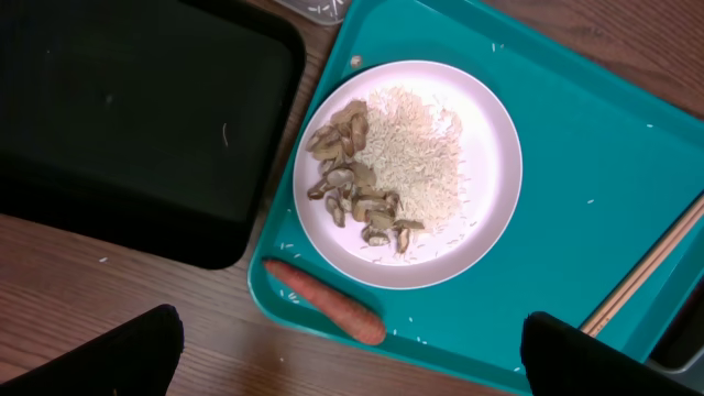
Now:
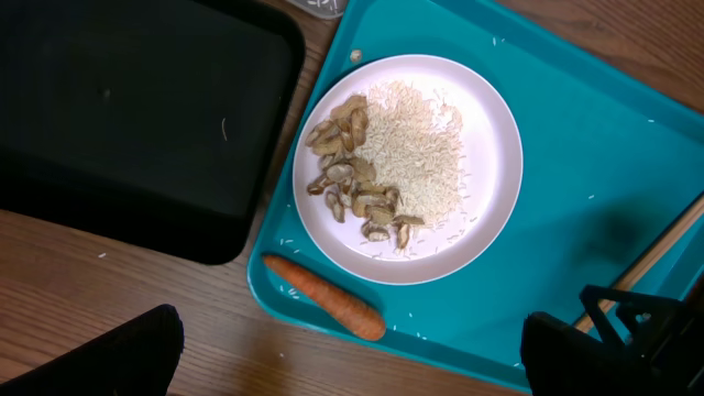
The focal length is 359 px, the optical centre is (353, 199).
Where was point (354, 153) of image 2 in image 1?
[354, 158]
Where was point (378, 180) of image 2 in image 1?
[378, 185]
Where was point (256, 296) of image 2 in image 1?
[257, 300]
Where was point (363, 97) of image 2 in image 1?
[363, 102]
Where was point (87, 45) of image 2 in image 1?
[90, 51]
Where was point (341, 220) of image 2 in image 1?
[341, 225]
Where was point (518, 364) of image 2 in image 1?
[519, 367]
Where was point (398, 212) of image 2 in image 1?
[398, 217]
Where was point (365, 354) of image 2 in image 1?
[365, 359]
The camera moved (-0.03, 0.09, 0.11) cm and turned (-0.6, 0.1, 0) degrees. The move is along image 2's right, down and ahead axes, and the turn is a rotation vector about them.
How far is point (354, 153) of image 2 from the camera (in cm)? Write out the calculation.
Same point in image 1: (354, 158)
Lens distortion: small
With the camera's turn undone = (354, 158) rotated by (0.6, -0.1, 0) degrees = (353, 154)
Shift in x = 353 - 354 = -1 px, too small to triangulate
Estimated depth: about 28.0 cm
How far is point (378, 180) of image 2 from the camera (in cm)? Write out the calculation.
Same point in image 1: (378, 185)
Lens distortion: small
With the camera's turn undone = (378, 185) rotated by (0.6, -0.1, 0) degrees = (377, 181)
Shift in x = 377 - 378 = -1 px, too small to triangulate
Estimated depth: about 28.4 cm
